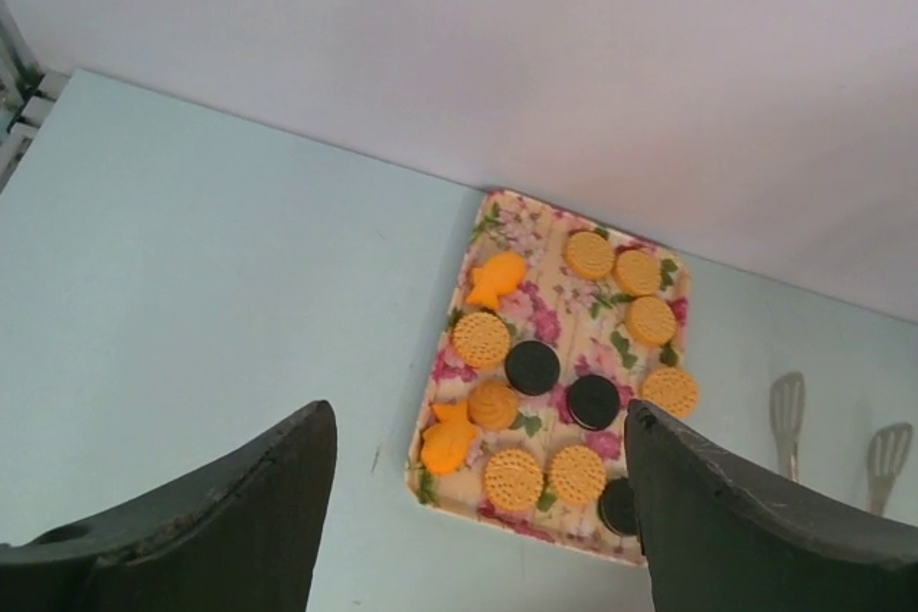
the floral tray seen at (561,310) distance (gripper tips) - 41.0 cm.
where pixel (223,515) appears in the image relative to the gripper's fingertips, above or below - Below.
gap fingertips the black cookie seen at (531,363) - 36.3 cm.
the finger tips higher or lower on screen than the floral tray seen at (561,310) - Lower.
